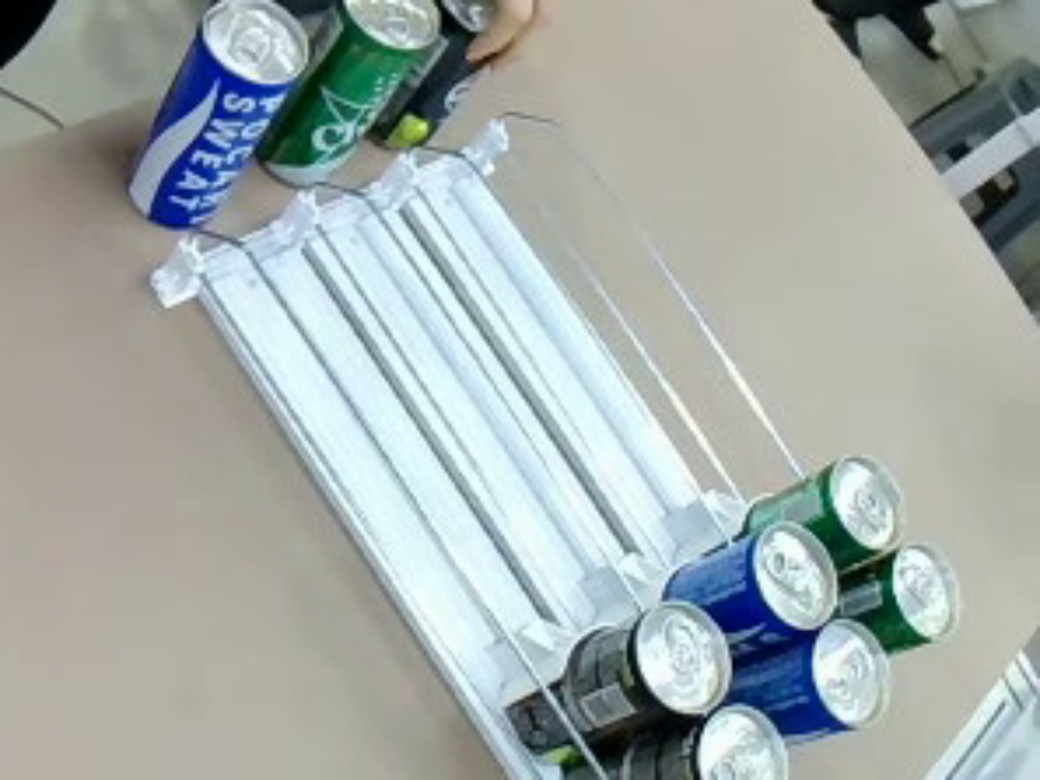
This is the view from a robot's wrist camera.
Prompt: Would the Pepsi can at (824, 683) make it through a 60 millimeters-wide passage?
Response: Yes

